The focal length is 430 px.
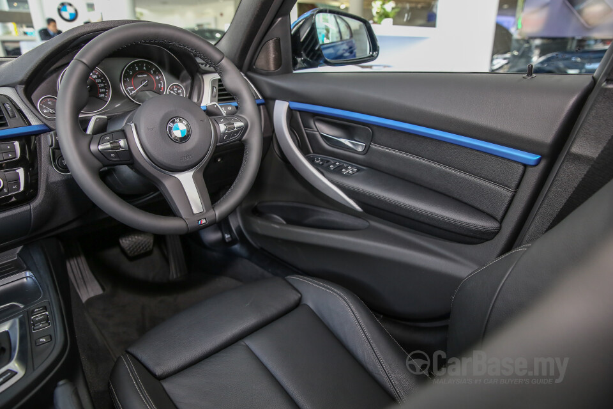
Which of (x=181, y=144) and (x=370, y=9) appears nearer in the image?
(x=181, y=144)

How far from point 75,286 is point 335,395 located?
1198 mm

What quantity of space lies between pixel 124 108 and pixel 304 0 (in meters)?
0.72

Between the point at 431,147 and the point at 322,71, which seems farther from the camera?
the point at 322,71

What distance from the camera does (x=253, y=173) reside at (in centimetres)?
113

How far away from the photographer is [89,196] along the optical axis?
917 millimetres

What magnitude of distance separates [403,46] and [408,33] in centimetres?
27

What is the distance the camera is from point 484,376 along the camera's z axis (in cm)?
50

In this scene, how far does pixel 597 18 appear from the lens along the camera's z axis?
1259mm

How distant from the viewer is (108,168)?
1.16 m

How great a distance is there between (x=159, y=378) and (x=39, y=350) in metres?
0.26

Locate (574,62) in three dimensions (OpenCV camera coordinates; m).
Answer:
(0.81, -0.43, 1.29)

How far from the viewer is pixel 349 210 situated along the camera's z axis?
144 cm

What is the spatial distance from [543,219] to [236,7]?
1174 millimetres

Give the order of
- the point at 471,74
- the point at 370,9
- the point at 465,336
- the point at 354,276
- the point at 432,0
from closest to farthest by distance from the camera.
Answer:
the point at 465,336, the point at 471,74, the point at 354,276, the point at 370,9, the point at 432,0

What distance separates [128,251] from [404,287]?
1.10 m

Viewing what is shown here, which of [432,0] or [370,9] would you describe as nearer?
[370,9]

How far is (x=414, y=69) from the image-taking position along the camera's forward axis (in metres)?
1.37

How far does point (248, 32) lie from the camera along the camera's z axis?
143 centimetres

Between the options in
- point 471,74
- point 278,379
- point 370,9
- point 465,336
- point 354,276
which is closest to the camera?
point 465,336

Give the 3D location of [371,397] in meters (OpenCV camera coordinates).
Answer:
(0.13, 0.38, 0.85)

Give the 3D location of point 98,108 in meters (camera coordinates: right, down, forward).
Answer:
(-0.57, -0.26, 1.17)

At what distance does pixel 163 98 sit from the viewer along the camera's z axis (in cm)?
103
